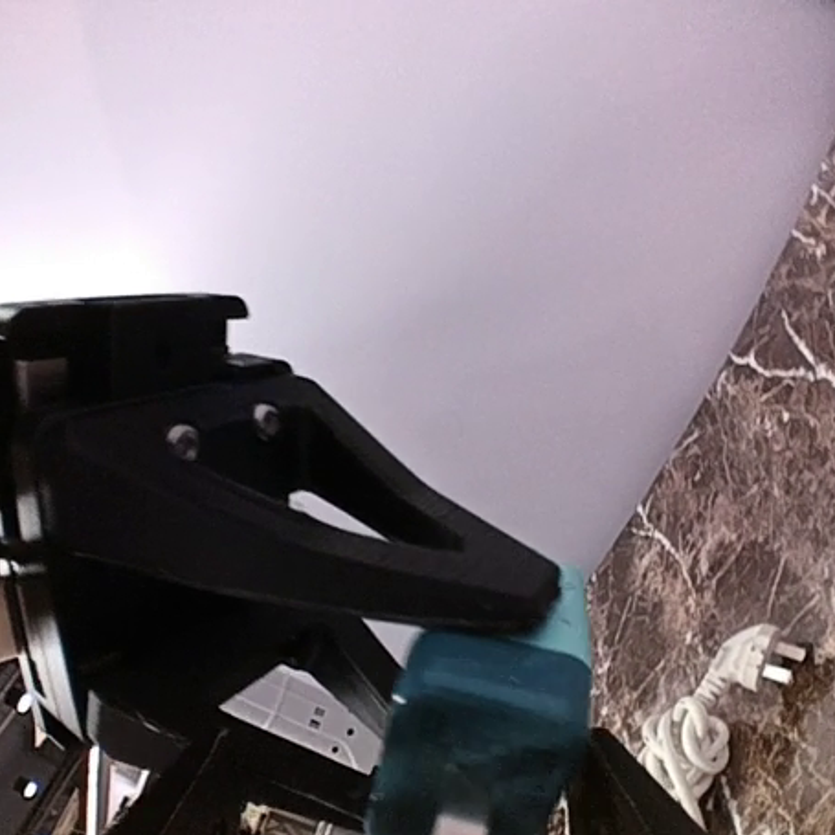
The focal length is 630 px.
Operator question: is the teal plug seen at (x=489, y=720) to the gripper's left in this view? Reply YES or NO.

NO

